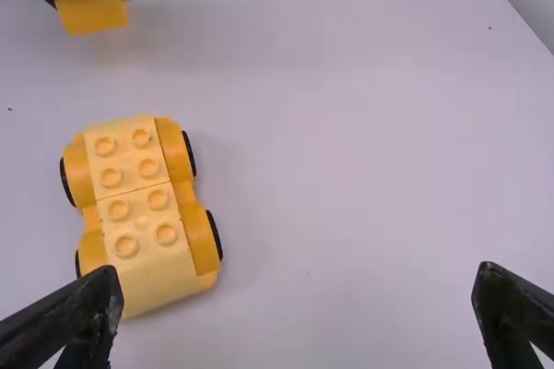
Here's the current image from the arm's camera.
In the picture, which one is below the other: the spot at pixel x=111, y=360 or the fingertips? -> the spot at pixel x=111, y=360
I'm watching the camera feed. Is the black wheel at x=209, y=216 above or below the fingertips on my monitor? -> above
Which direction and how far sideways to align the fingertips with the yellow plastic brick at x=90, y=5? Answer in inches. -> left 4.4 inches
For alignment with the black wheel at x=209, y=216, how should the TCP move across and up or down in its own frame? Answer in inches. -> left 1.7 inches and down 1.2 inches
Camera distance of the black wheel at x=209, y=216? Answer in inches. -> 6.8 inches
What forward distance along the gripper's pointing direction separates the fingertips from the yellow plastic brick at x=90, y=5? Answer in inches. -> 5.4 inches
